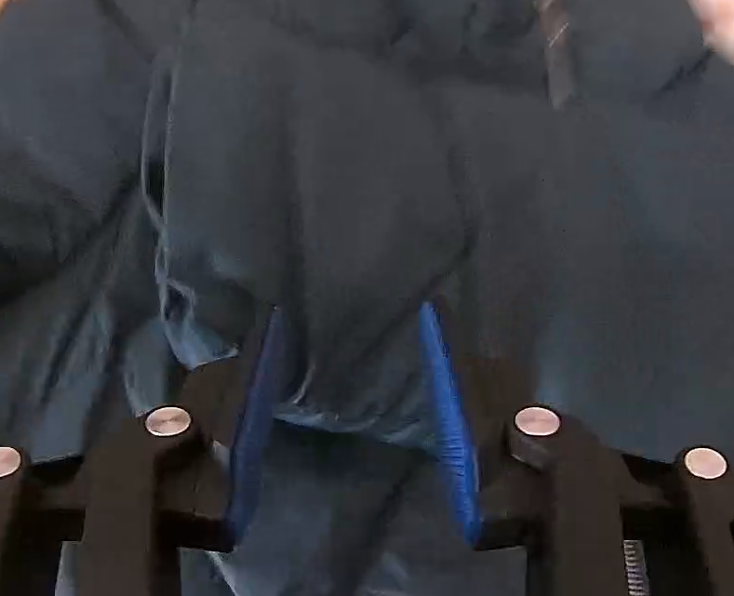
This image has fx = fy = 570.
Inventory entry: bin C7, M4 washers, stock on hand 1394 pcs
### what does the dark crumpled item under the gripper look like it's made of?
Thin woven fabric, probably synthetic

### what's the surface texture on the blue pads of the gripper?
The blue pads have fine ridges running across them.

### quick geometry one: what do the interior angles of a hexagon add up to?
The interior angles of a hexagon add up to 720 degrees.

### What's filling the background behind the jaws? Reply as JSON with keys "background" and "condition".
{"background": "dark blue fabric", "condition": "wrinkled"}

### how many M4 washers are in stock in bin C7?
There are 1394 pcs of M4 washers in stock in bin C7.

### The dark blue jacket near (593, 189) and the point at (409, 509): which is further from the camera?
the dark blue jacket near (593, 189)

